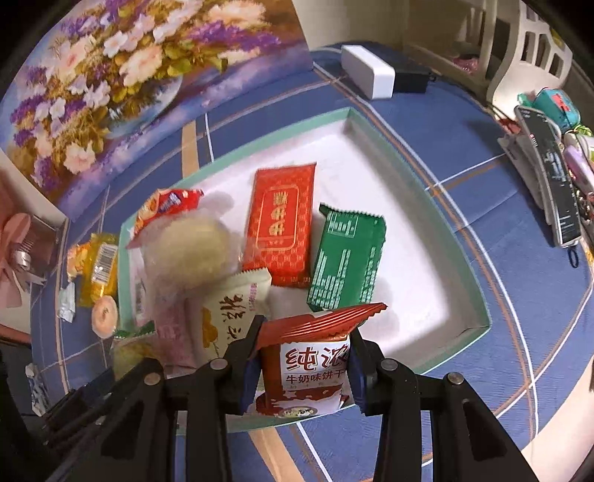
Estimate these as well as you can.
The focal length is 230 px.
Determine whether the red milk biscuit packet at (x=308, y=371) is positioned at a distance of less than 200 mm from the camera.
Yep.
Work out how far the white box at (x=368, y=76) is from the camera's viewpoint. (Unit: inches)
Around 8.0 in.
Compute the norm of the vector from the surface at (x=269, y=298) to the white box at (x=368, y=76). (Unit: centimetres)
Around 28.1 cm.
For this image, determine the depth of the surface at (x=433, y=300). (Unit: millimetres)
Around 151 mm.
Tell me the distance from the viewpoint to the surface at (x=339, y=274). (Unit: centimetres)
Around 14.4 cm.
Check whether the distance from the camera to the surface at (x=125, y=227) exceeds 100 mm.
Yep.
